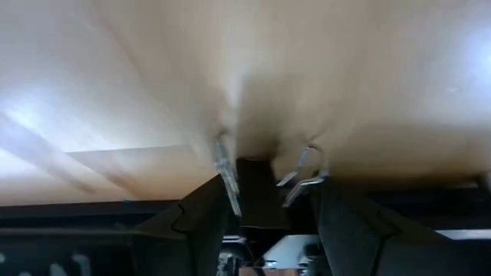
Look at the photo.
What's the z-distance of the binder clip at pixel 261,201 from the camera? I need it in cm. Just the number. 8.1
